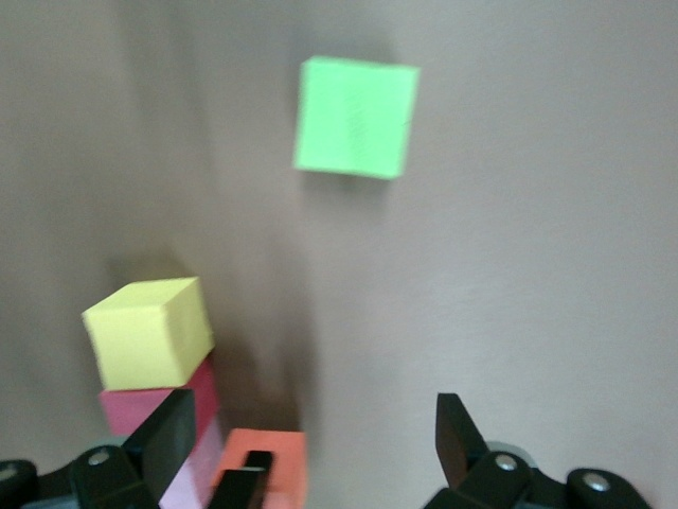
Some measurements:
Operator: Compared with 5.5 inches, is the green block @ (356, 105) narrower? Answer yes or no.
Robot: Yes.
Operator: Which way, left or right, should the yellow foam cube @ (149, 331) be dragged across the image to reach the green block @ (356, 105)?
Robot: Right.
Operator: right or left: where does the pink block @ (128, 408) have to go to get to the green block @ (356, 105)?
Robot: Right.
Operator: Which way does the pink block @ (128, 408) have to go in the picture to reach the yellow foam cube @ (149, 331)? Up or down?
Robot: Up.
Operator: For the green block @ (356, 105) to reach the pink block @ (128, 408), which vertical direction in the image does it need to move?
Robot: Down.
